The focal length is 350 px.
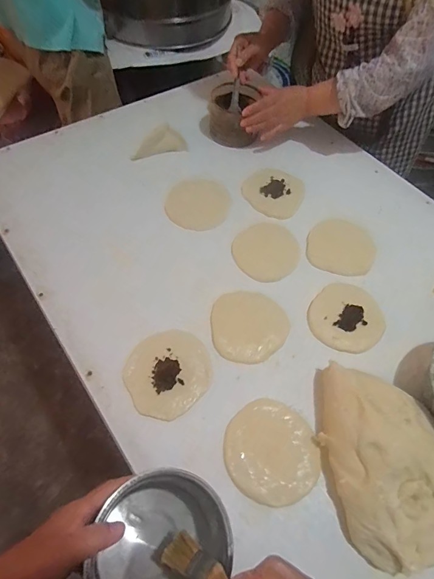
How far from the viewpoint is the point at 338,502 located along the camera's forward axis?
0.463m

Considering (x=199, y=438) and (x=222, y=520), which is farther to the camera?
(x=199, y=438)

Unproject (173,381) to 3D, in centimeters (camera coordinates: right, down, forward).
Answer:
(-6.6, 13.9, 53.8)

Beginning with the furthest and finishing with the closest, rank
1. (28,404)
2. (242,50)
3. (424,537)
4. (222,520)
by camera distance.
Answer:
1. (28,404)
2. (242,50)
3. (424,537)
4. (222,520)

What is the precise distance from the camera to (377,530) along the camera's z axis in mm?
431

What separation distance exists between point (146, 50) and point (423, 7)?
38.12 inches

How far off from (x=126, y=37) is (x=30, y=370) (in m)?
1.227

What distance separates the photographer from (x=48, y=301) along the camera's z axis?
61.8cm

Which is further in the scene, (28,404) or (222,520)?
(28,404)

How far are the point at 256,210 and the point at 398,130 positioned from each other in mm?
454

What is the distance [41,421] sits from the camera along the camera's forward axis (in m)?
1.243

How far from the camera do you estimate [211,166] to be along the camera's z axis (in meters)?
0.796

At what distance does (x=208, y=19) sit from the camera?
1.285 meters

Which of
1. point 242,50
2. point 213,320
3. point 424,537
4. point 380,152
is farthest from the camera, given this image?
point 380,152

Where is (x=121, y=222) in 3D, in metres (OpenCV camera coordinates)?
(-0.194, -0.135, 0.720)

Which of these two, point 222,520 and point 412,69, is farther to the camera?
point 412,69

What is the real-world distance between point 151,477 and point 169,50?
1.426 metres

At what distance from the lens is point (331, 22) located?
0.728 m

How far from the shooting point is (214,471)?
0.489 m

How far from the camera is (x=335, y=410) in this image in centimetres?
49.6

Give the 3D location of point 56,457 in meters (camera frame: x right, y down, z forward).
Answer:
(-0.539, 0.563, 1.188)

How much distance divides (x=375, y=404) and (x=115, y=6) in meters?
1.351

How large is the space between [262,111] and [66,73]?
0.591m
